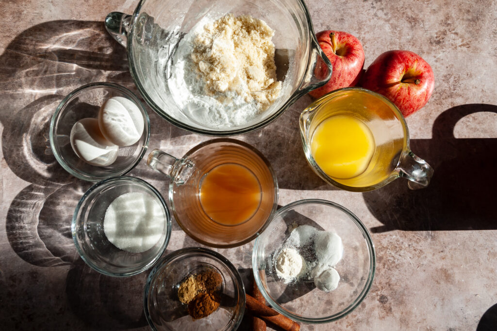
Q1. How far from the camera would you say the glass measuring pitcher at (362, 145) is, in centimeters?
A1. 43.0 centimeters.

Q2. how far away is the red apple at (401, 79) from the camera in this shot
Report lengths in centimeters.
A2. 43.8 centimeters.

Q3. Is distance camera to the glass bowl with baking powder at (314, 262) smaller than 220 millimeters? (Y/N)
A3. N.

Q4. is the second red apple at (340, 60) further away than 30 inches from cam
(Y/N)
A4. N.

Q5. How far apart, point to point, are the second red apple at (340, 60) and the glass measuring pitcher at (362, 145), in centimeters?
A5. 9.3 centimeters.

